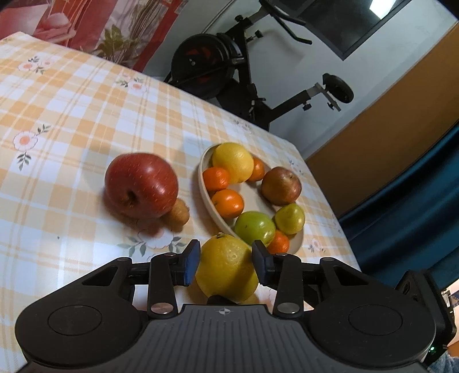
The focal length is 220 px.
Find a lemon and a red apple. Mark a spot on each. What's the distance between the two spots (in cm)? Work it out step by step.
Lemon: pixel (231, 157), depth ≈ 27.4 cm
Red apple: pixel (140, 183), depth ≈ 15.8 cm
Difference across the image ≈ 8.4 cm
Depth difference = 27.4 − 15.8 = 11.6 cm
Distance = √(difference across the image² + depth difference²) = √(8.4² + 11.6²) = 14.3 cm
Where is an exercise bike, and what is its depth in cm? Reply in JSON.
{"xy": [204, 65], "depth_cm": 116.1}
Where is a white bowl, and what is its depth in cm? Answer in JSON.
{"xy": [254, 202], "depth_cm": 32.2}
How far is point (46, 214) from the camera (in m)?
0.13
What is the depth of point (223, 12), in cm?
117.0
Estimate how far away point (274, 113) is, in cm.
116.0
